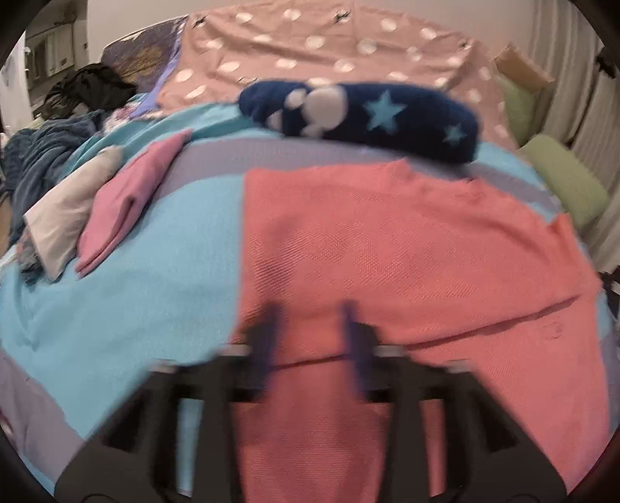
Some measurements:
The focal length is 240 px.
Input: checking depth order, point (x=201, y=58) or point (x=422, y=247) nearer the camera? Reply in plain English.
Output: Looks like point (x=422, y=247).
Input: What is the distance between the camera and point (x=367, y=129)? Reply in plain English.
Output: 280 millimetres.
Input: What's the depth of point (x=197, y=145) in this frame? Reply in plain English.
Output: Approximately 323 millimetres.
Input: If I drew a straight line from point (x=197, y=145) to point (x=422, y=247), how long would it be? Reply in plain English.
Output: About 345 millimetres, straight-line.
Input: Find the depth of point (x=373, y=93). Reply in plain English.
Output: The depth is 257 millimetres.
